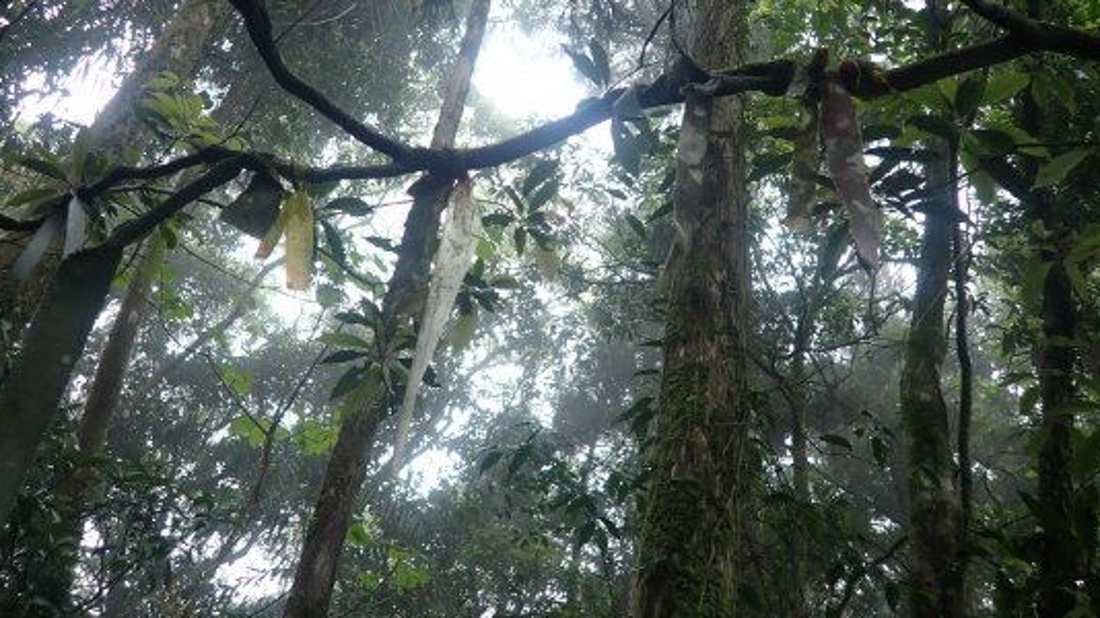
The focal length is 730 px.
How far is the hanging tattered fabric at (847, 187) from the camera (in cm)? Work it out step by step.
Endpoints: (829, 79), (872, 271)
Physical size ~ 23.1 cm
Size in the image = sqrt((872 - 829)**2 + (271 - 79)**2) = 197 px
Distance = focal length * physical size / size in the image = 730 * 23.1 / 197 = 85.6 cm
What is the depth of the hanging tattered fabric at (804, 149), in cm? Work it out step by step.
Endpoints: (814, 50), (798, 228)
Physical size ~ 23.4 cm
Size in the image = sqrt((814 - 798)**2 + (228 - 50)**2) = 179 px
Distance = focal length * physical size / size in the image = 730 * 23.4 / 179 = 95.4 cm
